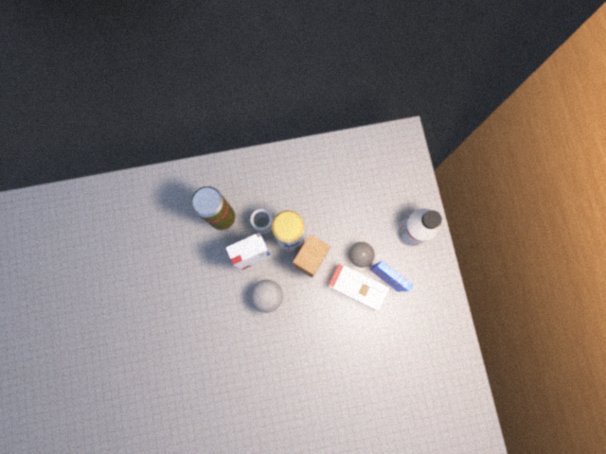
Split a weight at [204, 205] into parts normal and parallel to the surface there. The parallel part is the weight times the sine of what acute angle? around 0°
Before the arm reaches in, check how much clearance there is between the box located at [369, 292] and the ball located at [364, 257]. around 0.010 m
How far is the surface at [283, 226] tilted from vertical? around 90°
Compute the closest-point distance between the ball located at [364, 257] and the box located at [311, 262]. around 0.039 m
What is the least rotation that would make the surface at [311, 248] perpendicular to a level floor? around 90°
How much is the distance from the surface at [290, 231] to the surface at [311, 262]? around 0.066 m
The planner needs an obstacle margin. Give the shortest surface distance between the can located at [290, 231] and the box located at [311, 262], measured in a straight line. around 0.010 m
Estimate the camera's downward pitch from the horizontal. around 80°
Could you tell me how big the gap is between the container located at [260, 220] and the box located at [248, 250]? around 0.015 m
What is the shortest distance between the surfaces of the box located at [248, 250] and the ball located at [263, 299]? around 0.035 m
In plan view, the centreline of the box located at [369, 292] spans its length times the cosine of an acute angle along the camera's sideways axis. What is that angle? around 26°
